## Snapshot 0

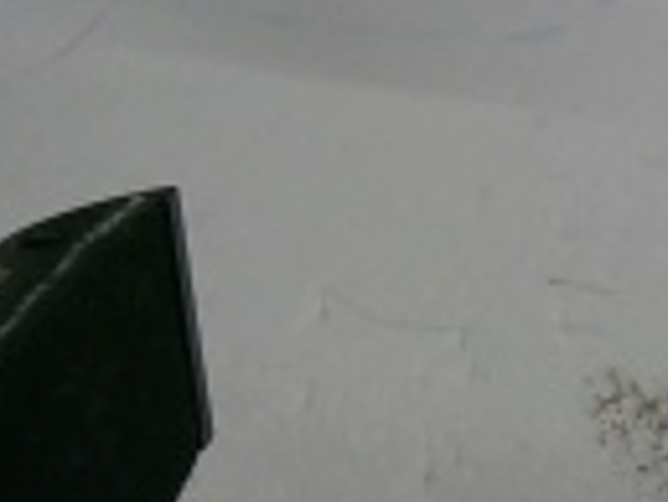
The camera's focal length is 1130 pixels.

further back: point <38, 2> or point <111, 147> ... point <38, 2>
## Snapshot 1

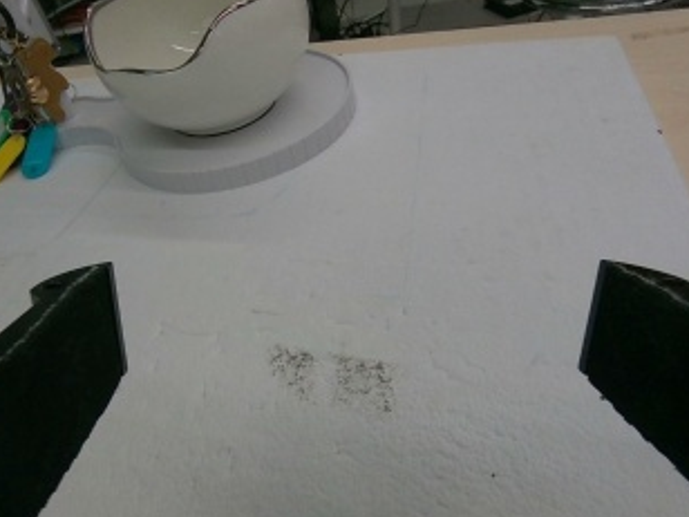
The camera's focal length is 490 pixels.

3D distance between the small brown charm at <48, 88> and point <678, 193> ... 38.7 centimeters
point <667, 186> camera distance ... 24.1 centimeters
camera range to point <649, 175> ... 24.8 centimeters
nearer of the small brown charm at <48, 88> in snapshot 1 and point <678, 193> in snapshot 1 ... point <678, 193> in snapshot 1
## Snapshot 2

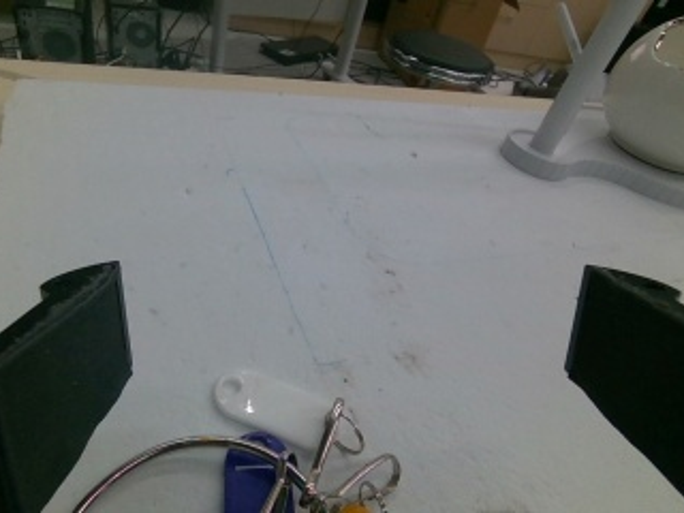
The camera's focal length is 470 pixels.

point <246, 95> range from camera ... 36.9 centimeters
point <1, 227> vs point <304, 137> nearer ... point <1, 227>
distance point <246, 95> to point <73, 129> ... 14.0 centimeters
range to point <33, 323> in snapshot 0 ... 7.7 centimeters
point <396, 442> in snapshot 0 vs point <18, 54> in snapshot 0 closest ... point <396, 442> in snapshot 0
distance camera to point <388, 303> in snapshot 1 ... 21.1 centimeters
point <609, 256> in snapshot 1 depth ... 21.5 centimeters
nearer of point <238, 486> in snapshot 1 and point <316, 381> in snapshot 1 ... point <238, 486> in snapshot 1
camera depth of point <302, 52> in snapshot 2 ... 226.9 centimeters
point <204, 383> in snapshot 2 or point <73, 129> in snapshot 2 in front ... point <204, 383> in snapshot 2
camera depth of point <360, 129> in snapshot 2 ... 37.4 centimeters
